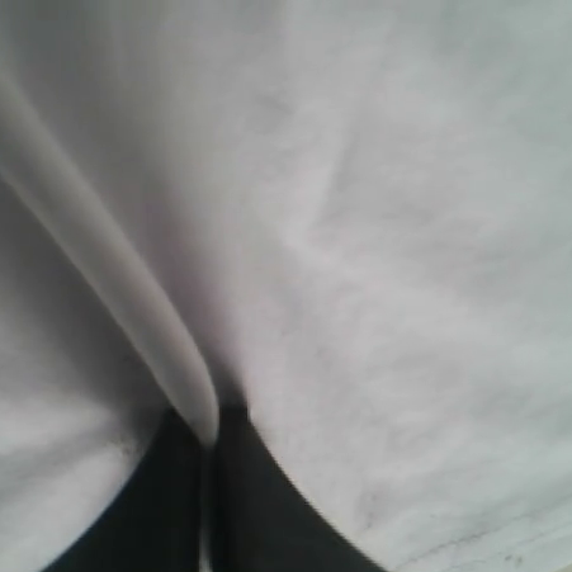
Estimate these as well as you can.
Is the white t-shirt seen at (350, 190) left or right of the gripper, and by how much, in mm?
right by 24 millimeters
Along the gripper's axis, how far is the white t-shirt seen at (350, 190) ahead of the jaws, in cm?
0.6 centimeters
